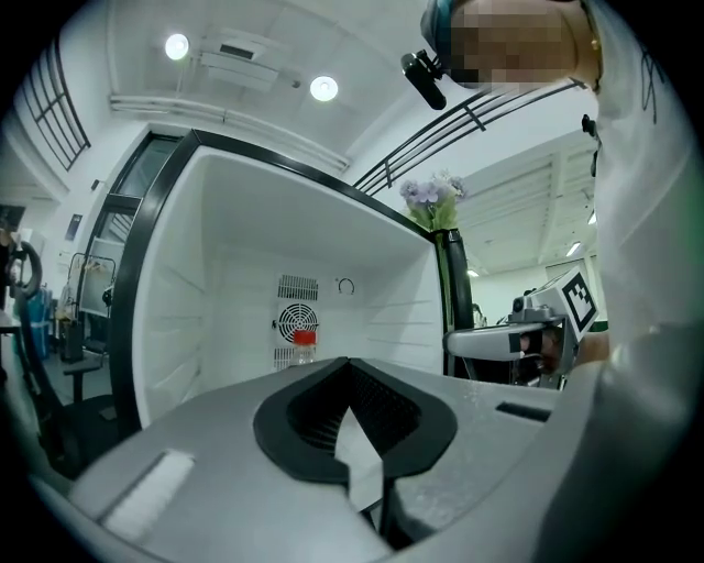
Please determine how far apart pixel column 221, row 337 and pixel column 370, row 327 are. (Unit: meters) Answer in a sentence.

A straight line from pixel column 221, row 337 to pixel column 370, row 327 would be 0.326 meters long.

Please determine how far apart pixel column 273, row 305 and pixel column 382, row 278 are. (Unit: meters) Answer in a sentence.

A straight line from pixel column 273, row 305 to pixel column 382, row 278 would be 0.254 meters long.

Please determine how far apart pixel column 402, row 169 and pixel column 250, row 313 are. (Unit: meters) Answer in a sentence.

A straight line from pixel column 402, row 169 to pixel column 250, row 313 would be 2.578 meters long.

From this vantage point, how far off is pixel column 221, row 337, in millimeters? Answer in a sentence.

The camera is separated from pixel column 221, row 337 by 244 millimeters.

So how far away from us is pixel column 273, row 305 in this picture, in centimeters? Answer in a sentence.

Measured from the camera, pixel column 273, row 305 is 31.1 centimeters away.

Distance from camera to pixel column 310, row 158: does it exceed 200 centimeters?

Yep.

